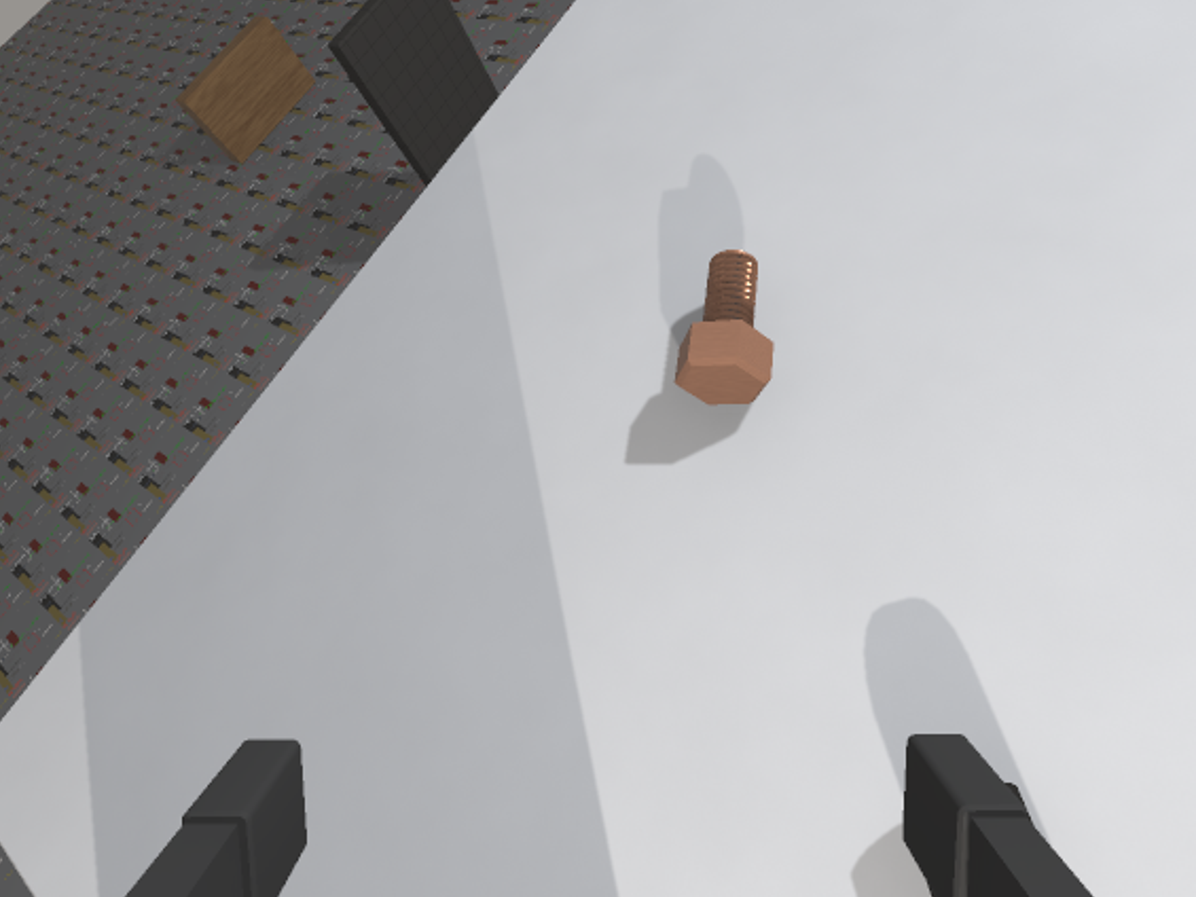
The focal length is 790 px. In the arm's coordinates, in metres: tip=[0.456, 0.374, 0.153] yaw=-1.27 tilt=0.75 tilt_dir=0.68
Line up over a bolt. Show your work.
Bolt: pixel (727, 341)
Where the gripper would land if it went straight down: (757, 842)
Error right in the picture ≈ 0.012 m (measured in the arm's xy plane; from this camera angle, the point appears left of the landing spot)
Error up in the picture ≈ 0.154 m
Picture right, in the arm's axes = (cos(yaw), sin(yaw)) = (cos(-1.27), sin(-1.27)) = (0.296, -0.955)
Picture up, in the arm's axes = (-sin(yaw), cos(yaw)) = (0.955, 0.296)
Move = error right × picture right + error up × picture up = 0.012 × (0.296, -0.955) + 0.154 × (0.955, 0.296) = (0.151, 0.034) m
New position = tip + move = (0.456, 0.374) + (0.151, 0.034) = (0.607, 0.408) m
Distance to move = √(0.151² + 0.034²) = 0.155 m
Lined up before moving (within 0.02 m)? 0.155 ≥ 0.02, so no
